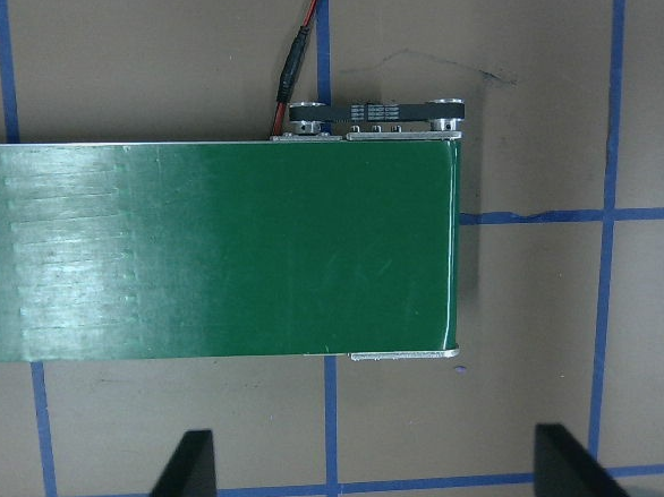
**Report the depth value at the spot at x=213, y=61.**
Roughly 40.7 cm from the viewpoint.

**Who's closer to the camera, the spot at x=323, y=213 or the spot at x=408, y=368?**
The spot at x=323, y=213 sits closer.

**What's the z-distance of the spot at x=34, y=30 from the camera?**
The spot at x=34, y=30 sits about 39.5 cm away.

